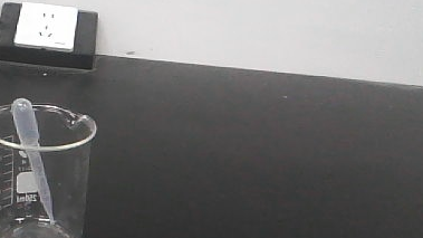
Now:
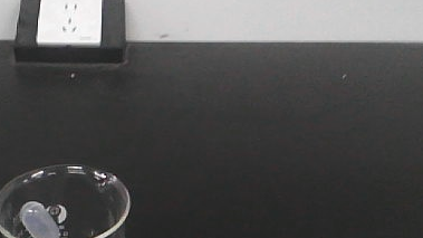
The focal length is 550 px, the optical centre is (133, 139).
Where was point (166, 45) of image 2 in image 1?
[132, 60]
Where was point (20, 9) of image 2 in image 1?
[1, 14]
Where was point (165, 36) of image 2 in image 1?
[131, 53]
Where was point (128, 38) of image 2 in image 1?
[98, 52]
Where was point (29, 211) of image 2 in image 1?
[19, 105]
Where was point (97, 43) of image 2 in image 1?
[70, 48]
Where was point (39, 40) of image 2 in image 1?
[17, 41]
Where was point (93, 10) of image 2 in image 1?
[68, 20]
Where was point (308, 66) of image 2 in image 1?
[256, 87]
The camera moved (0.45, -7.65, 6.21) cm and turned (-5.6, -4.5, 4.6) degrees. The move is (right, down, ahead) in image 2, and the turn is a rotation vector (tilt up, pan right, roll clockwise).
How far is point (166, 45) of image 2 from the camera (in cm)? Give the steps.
In image 1: (132, 60)
Lens distortion: small
Without the rotation = (132, 60) rotated by (5.6, 4.5, -4.6) degrees = (167, 3)
Parallax in y = 3 - 45 = -42 px
Pixels from centre = 3 - 139 = -136 px
Depth = (focal length * move down - pixels from centre * move ahead) / parallax = (550 * (-7.65) - (-136) * 6.21) / (-42) = (-4207.5 - (-844.56)) / (-42) = -3362.94 / (-42) = 80.1 cm
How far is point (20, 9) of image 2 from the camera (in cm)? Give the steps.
In image 1: (1, 14)
Lens distortion: small
Without the rotation = (1, 14) rotated by (5.6, 4.5, -4.6) degrees = (31, -32)
Parallax in y = -32 - 9 = -41 px
Pixels from centre = -32 - 139 = -171 px
Depth = (focal length * move down - pixels from centre * move ahead) / parallax = (550 * (-7.65) - (-171) * 6.21) / (-41) = (-4207.5 - (-1061.91)) / (-41) = -3145.59 / (-41) = 76.7 cm
